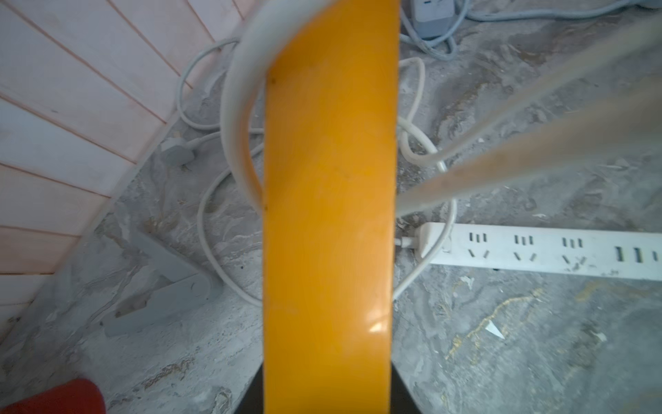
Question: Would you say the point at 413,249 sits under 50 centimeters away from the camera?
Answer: Yes

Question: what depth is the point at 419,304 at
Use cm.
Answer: 24.9

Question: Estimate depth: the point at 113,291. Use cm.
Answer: 30.6

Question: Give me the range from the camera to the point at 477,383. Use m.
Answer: 0.228

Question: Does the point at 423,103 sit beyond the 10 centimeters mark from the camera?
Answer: Yes

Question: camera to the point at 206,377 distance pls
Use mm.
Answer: 267

